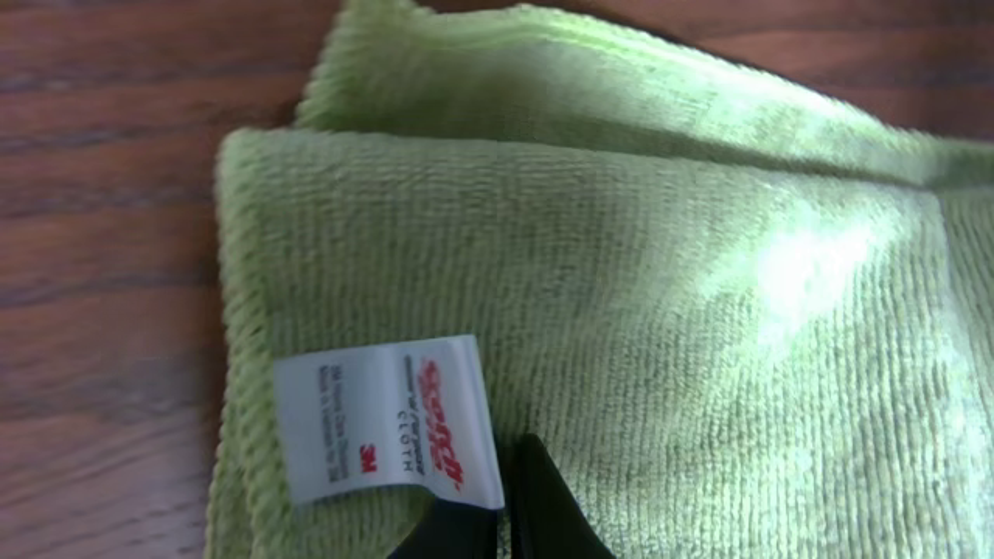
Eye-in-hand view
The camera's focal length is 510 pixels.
1. width of the white tag?
1.0 inches.
2. What is the real-world size of the white tag at its longest?
1.4 inches.
